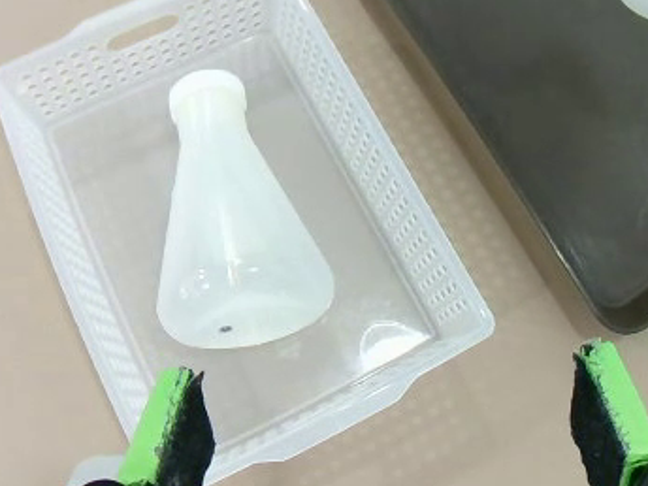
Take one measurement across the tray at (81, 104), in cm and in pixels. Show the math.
Physical size ~ 21.1 cm
Opposite edges: (69, 304), (383, 134)
Size in the image = sqrt((383 - 69)**2 + (304 - 134)**2) = 357 px
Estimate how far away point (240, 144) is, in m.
0.423
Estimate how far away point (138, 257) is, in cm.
44.4
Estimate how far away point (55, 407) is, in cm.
40.6
